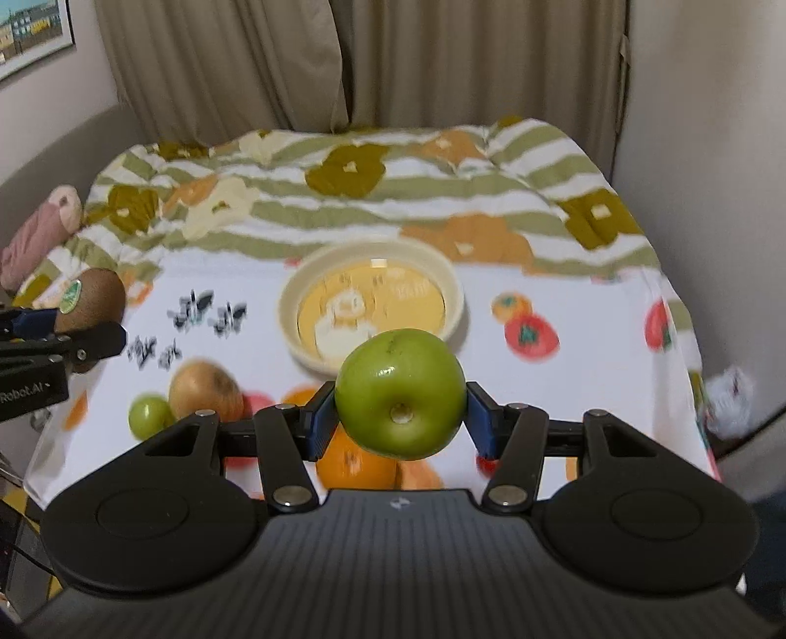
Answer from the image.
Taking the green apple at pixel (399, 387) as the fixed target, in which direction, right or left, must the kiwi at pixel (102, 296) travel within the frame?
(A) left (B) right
(B)
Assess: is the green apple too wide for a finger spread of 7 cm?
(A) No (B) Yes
(A)
